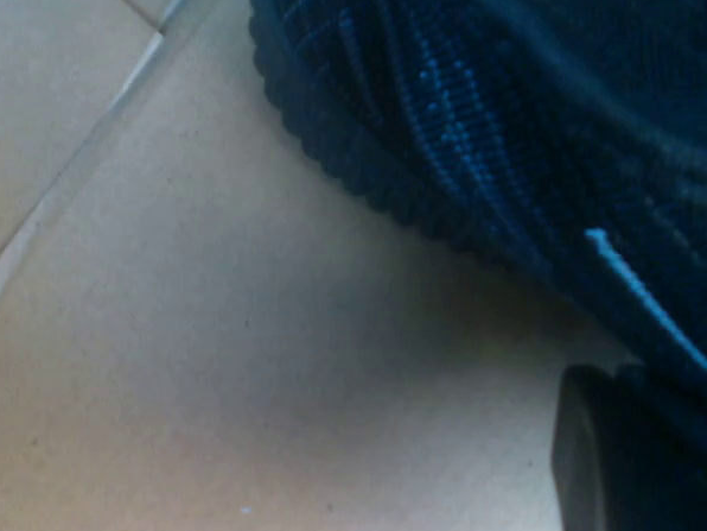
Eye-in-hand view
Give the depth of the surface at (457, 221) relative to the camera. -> Close to 15.2cm.
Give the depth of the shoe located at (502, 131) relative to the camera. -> Close to 12.5cm.
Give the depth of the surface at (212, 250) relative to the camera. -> Close to 16.7cm.
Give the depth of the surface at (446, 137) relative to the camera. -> Close to 13.1cm.
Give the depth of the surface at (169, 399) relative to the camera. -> Close to 16.5cm.
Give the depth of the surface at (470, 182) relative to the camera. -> Close to 13.1cm.
